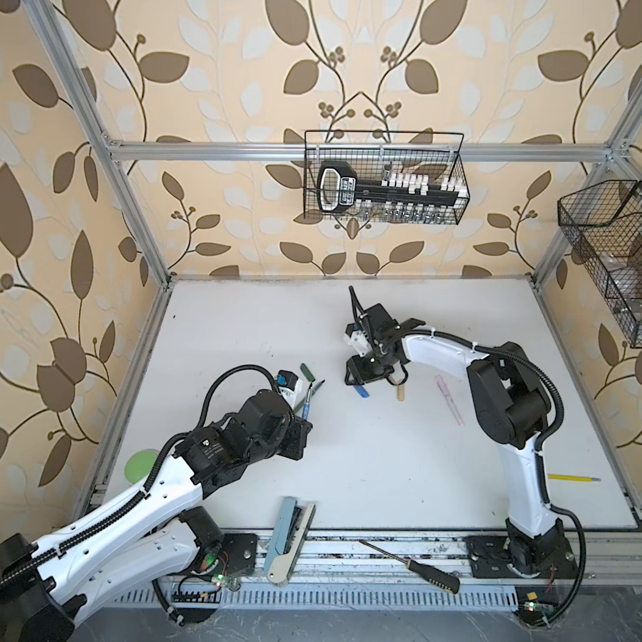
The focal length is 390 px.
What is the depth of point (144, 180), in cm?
101.2
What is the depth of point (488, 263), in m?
1.214
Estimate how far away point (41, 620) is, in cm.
38.2
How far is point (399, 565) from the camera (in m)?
0.740
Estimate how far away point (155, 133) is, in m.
0.922
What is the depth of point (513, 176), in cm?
99.5
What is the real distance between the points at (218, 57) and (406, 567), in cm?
106.4
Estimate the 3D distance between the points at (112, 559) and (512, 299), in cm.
113.7
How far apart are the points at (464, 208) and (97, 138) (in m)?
0.843
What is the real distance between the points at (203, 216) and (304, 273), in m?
0.343
